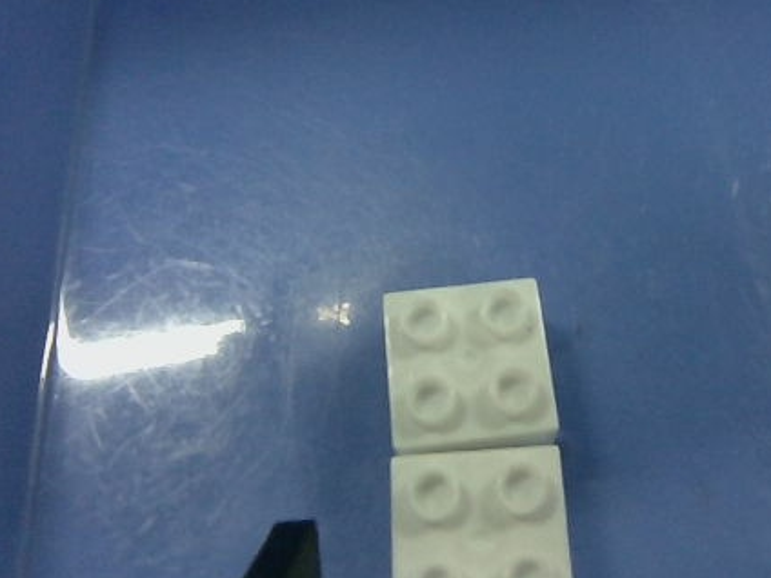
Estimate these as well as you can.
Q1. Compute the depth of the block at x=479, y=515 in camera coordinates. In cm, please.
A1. 15.5 cm.

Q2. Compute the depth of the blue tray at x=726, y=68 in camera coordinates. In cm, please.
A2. 22.6 cm.

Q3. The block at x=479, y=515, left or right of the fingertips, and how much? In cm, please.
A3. 1.7 cm left.

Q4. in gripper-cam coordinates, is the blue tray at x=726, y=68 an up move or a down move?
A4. Up.

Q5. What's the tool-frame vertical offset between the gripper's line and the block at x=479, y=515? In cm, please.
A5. 0.6 cm up.

